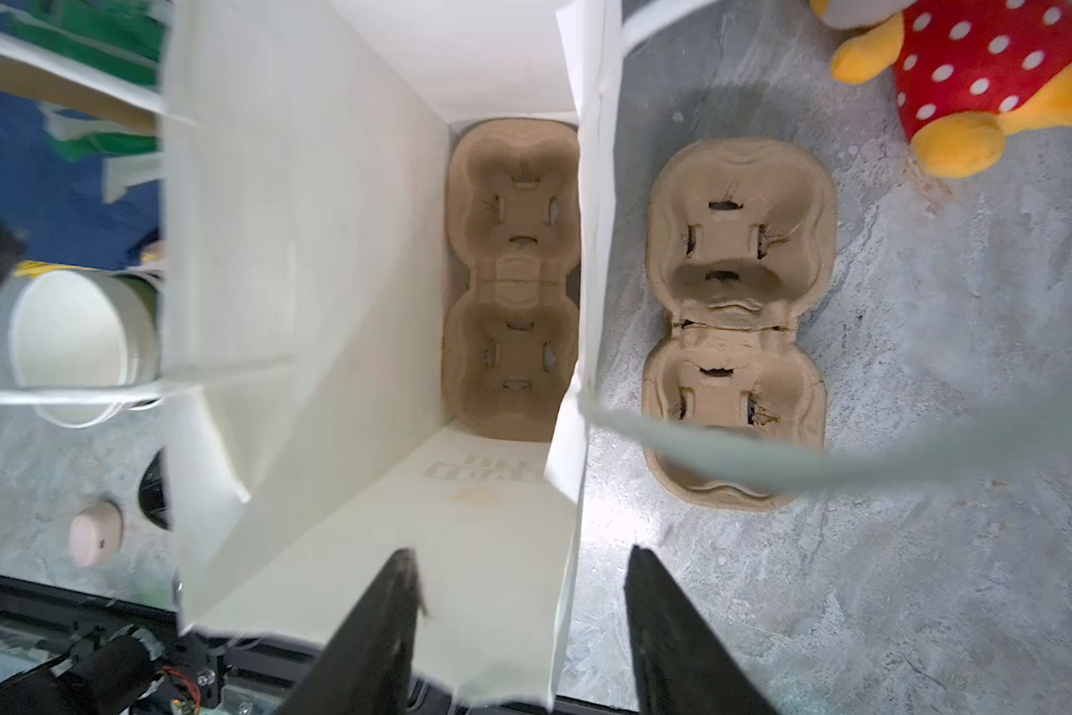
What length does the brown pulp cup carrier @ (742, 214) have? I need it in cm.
18.4
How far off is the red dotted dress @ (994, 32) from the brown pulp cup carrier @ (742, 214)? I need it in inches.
5.8
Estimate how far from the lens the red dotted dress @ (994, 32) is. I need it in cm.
24.5
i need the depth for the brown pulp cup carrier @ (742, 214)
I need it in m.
0.309
